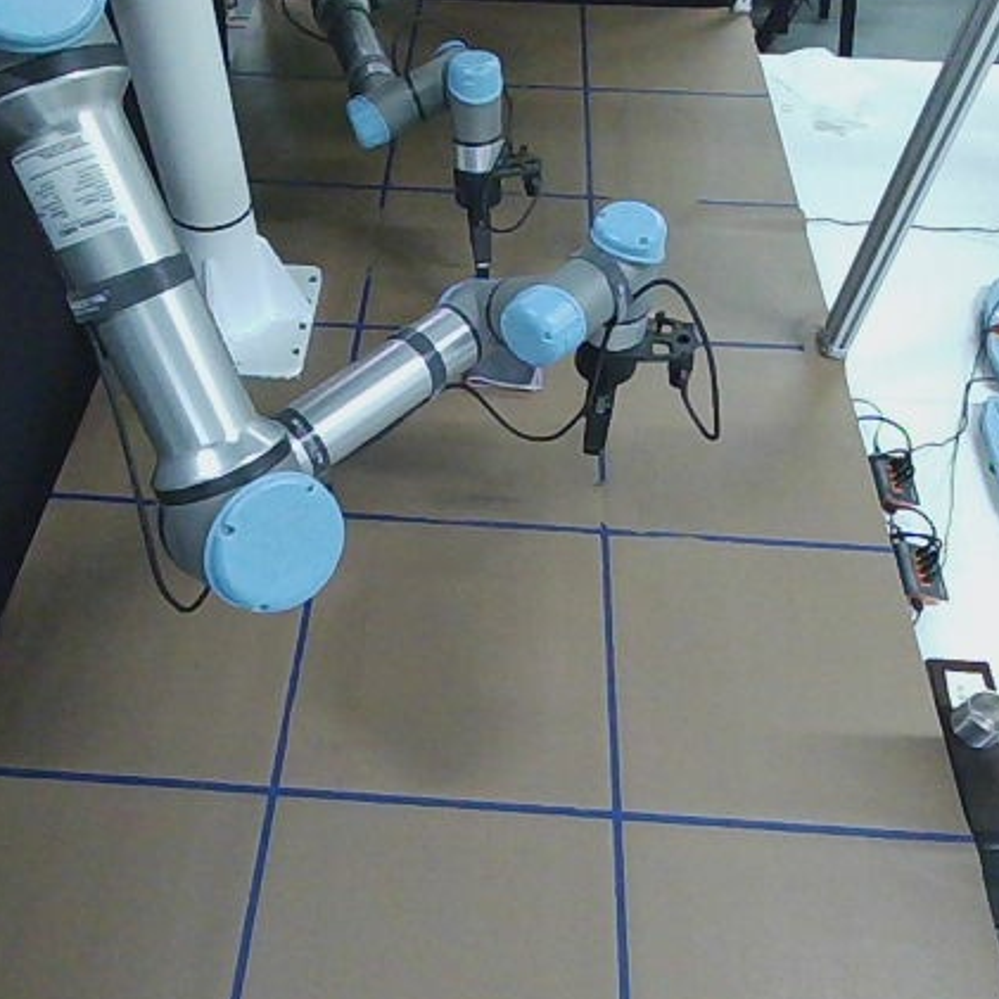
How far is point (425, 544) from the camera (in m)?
1.223
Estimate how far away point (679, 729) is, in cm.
106.5
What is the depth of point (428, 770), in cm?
103.7
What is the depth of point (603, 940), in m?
0.930
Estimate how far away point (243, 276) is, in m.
1.354
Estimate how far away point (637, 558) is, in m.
1.213
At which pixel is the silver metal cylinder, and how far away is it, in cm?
(985, 717), 109.4 cm
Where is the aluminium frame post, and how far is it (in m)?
(928, 160), 1.142 m
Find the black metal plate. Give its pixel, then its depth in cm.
(997, 800), 105.5 cm
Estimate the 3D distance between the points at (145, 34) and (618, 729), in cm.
101.1
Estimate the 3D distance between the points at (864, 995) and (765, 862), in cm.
15.2
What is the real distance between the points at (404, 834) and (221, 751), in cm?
24.3
